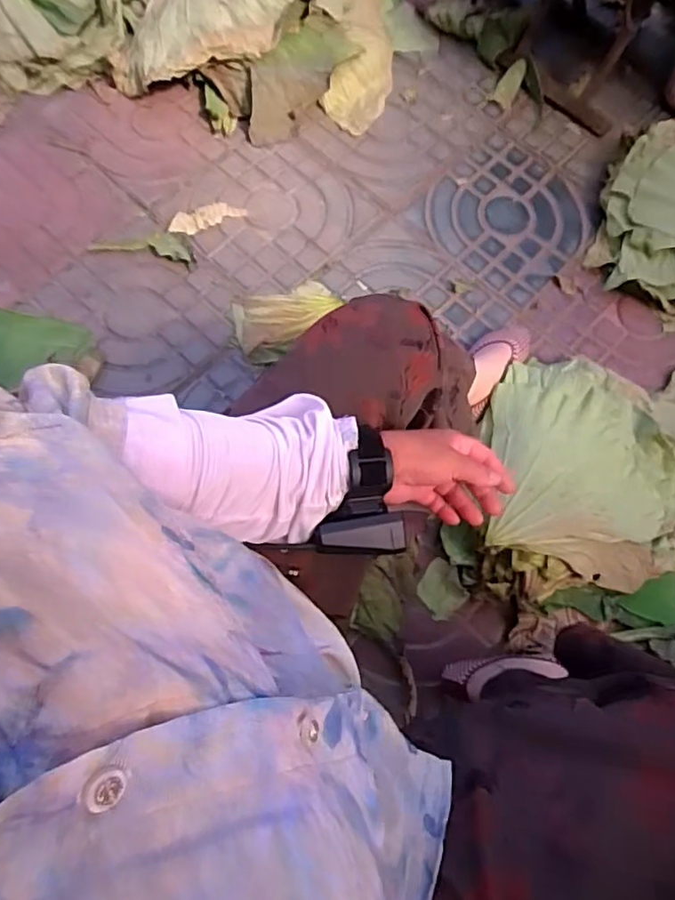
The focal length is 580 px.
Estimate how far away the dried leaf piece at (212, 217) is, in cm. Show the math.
Edges: (166, 230), (245, 209)
True size ≈ 14.1 cm
Apparent size = √((245 - 166)² + (230 - 209)²) = 82 px
Distance from the camera = focal length × true size / apparent size = 580 × 14.1 / 82 = 99.7 cm
